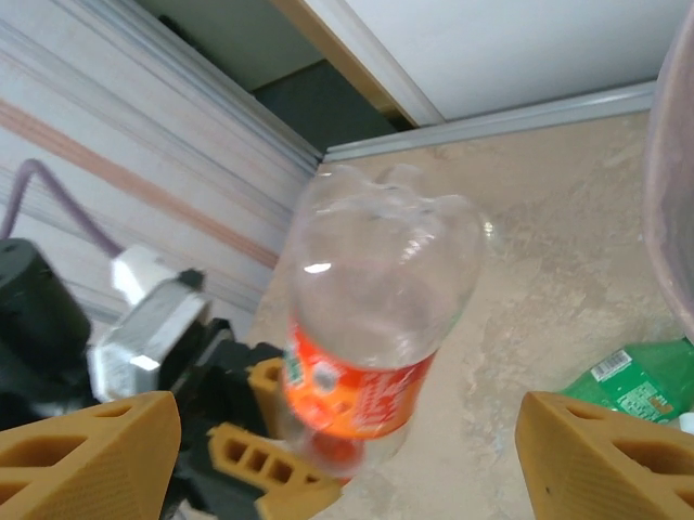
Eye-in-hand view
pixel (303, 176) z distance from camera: 0.982 meters
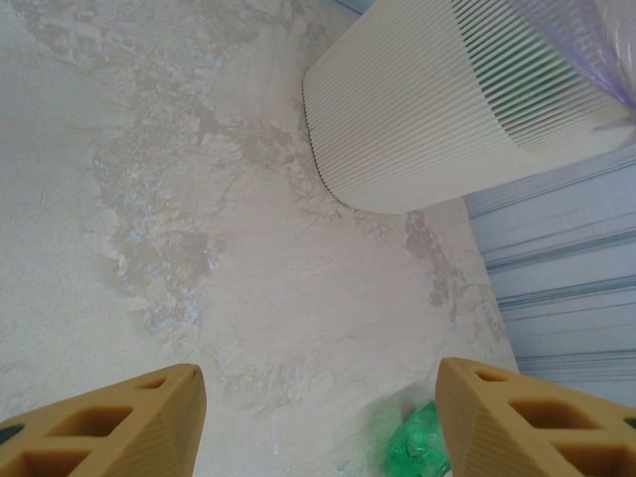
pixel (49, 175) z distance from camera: 0.260 meters
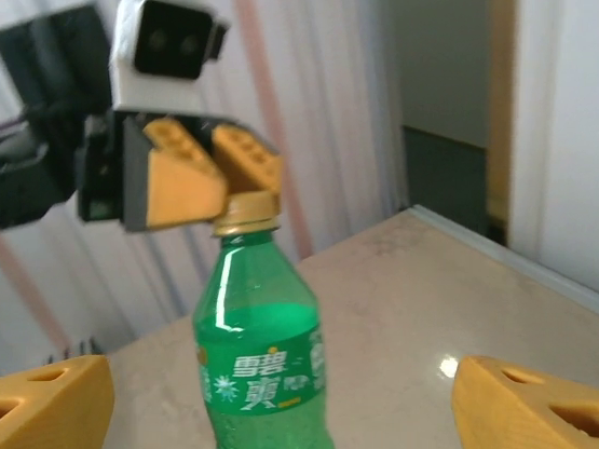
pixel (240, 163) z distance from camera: 0.220 meters
